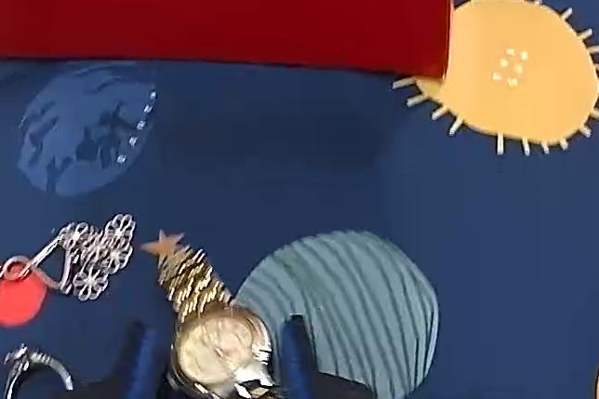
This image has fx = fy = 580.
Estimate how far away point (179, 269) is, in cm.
14.7
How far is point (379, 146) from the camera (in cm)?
15.2
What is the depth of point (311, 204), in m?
0.148
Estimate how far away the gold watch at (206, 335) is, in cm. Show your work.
Physical size ~ 2.0 cm
Edge pixels: (173, 342), (266, 324)
Size in pixels = sqrt((266 - 173)**2 + (342 - 324)**2) = 95 px
Depth = focal length * physical size / size in pixels = 580 * 2.0 / 95 = 12.2 cm
